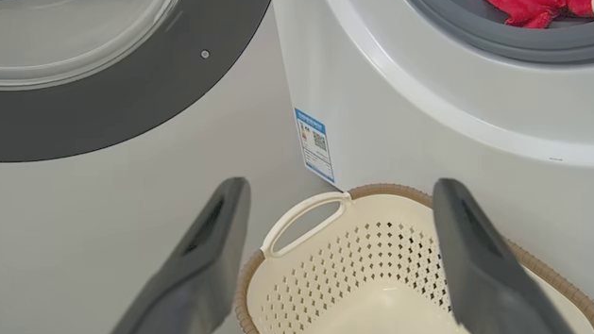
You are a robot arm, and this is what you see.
- camera proximity pixel column 195, row 154 vs pixel column 224, row 262: pixel column 224, row 262
- camera proximity pixel column 36, row 271 vs pixel column 571, row 10: pixel column 571, row 10
- camera proximity pixel column 413, row 271 vs pixel column 155, row 249: pixel column 413, row 271
- distance from camera to pixel column 232, row 96: 105.7 centimeters
- estimated 3D distance, pixel column 195, row 154 to pixel column 36, row 271: 32.3 centimeters
- line length pixel column 155, row 249 to pixel column 224, row 262: 65.9 centimeters
- range pixel column 413, row 271 to pixel column 232, row 96: 64.0 centimeters
